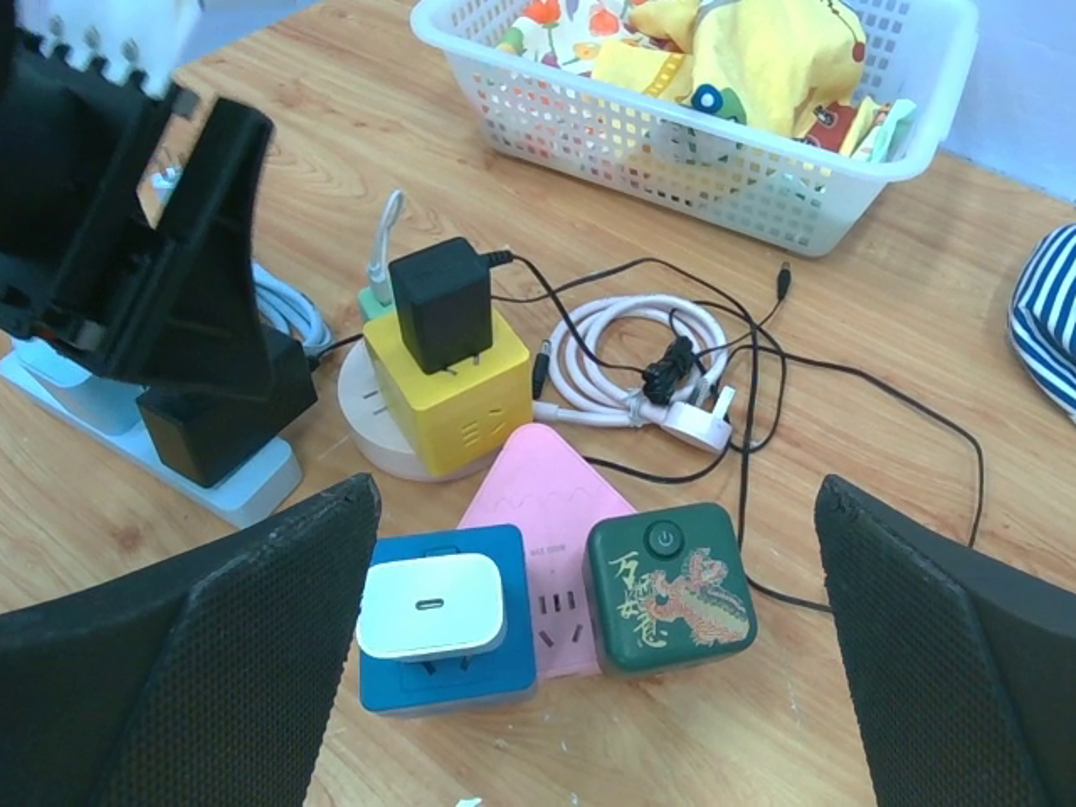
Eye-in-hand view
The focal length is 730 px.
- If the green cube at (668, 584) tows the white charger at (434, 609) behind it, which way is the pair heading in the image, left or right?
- right
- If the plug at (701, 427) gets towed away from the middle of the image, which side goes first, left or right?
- right
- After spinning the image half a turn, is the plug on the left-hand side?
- yes
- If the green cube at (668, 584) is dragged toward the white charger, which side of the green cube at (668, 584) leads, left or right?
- left
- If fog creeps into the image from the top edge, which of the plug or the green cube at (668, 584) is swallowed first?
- the plug
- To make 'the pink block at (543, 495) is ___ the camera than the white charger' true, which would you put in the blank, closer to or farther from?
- farther from
